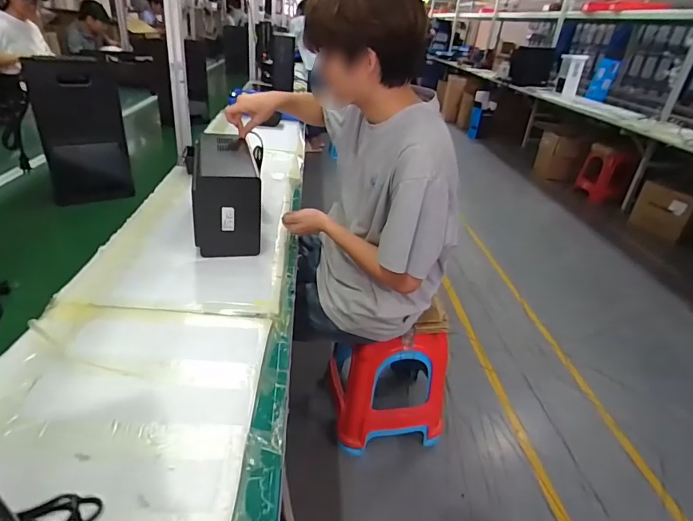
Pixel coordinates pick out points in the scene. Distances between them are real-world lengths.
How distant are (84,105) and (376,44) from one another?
79.1 cm

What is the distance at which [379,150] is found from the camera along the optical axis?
921 mm

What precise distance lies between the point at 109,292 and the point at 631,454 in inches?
64.59

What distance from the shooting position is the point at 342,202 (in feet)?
3.820

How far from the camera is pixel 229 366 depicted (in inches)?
26.88

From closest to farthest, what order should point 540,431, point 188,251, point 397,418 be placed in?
point 188,251 < point 397,418 < point 540,431

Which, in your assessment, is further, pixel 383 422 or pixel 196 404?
pixel 383 422

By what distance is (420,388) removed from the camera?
5.429 feet

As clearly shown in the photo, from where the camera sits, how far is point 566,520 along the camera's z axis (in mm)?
1237

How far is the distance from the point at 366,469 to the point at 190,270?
0.921 metres

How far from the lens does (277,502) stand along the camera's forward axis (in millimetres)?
504

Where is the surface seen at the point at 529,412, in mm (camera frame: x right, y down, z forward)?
(736, 613, 1697)

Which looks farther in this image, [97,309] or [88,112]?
[88,112]

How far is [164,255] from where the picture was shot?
0.944m

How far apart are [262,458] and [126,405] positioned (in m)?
0.210

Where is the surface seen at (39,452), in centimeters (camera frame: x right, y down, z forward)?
(-36.9, 23.0, 50.7)

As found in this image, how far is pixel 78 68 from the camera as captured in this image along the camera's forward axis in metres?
1.032

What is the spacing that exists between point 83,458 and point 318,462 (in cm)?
99.7

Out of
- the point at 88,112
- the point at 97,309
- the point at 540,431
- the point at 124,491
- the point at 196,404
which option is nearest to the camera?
the point at 124,491

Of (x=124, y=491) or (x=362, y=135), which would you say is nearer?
(x=124, y=491)

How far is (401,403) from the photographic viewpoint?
1.635m

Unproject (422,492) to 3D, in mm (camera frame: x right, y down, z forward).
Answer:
(235, 716, 1305)

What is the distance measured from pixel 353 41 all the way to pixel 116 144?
0.783 metres
